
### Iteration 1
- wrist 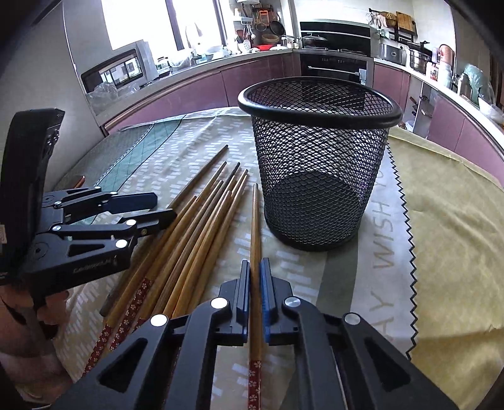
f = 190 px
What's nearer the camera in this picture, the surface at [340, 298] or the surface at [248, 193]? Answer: surface at [340, 298]
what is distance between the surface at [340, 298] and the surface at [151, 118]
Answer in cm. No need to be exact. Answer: 82
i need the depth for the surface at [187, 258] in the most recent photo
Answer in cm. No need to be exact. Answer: 14

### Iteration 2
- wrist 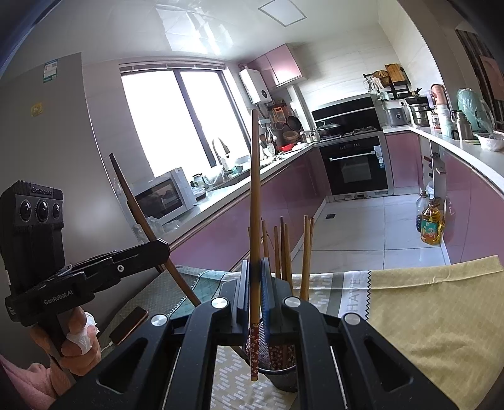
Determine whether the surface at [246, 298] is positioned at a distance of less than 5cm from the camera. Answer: nope
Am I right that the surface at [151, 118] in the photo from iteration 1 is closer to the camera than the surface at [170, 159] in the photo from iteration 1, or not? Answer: nope
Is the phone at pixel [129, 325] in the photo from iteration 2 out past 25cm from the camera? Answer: yep
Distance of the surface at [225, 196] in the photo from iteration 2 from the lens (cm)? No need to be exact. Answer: 106
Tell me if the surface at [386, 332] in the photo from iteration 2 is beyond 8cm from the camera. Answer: yep
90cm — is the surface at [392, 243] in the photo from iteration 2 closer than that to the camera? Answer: nope
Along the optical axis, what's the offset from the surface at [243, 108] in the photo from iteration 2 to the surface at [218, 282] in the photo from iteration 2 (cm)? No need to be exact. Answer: -171
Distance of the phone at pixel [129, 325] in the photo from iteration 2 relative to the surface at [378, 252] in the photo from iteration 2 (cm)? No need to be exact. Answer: 159
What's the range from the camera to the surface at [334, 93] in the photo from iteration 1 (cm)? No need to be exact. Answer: 10
